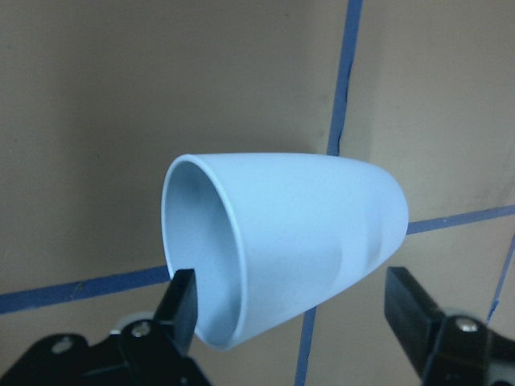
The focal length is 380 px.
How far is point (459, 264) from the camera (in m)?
0.337
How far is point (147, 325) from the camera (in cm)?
10.7
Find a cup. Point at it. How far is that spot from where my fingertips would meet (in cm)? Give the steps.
Where the fingertips would meet: pixel (290, 283), depth ≈ 15.9 cm
Cup: pixel (278, 231), depth ≈ 13.2 cm
Forward = object depth - fingertip depth = 13.2 - 15.9 = -2.7 cm
Right of the fingertips ≈ -0.7 cm
Down from the fingertips ≈ -2.5 cm
Total distance = sqrt(forward^2 + right^2 + down^2) = sqrt((-2.7)^2 + (-0.7)^2 + (-2.5)^2) = 3.7 cm
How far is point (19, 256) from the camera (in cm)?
16.4
